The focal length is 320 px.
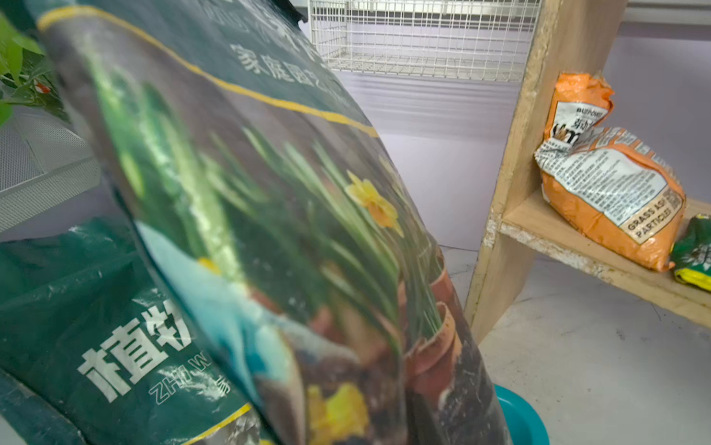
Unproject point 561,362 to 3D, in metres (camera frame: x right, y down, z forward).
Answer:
(0.281, 0.177, 0.423)

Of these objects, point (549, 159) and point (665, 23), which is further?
point (665, 23)

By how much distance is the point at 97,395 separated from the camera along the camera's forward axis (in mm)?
180

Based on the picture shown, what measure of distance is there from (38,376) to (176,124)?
17.9cm

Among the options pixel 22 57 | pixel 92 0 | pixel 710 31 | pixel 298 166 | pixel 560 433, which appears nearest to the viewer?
pixel 92 0

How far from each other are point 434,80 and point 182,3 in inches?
18.41

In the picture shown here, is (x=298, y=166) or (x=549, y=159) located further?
(x=549, y=159)

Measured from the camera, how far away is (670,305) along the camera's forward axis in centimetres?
22.2

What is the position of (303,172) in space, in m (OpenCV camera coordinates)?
(-0.014, -0.012, 0.087)

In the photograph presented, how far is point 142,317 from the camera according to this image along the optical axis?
0.20m

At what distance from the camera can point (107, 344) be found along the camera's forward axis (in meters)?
0.18

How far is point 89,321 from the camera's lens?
181 mm

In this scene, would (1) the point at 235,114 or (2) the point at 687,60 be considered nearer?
(1) the point at 235,114

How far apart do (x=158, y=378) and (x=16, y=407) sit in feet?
0.19

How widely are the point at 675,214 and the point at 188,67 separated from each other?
1.099ft

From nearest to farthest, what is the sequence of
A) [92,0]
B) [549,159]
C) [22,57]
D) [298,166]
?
[92,0] < [298,166] < [549,159] < [22,57]

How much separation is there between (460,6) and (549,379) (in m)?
0.47

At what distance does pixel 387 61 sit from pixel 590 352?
0.49 metres

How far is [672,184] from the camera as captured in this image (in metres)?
0.26

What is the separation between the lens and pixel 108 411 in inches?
7.20

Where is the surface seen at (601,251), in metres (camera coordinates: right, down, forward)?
(0.205, 0.022, 0.261)

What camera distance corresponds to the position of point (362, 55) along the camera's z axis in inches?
19.60

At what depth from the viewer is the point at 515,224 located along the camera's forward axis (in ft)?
0.96
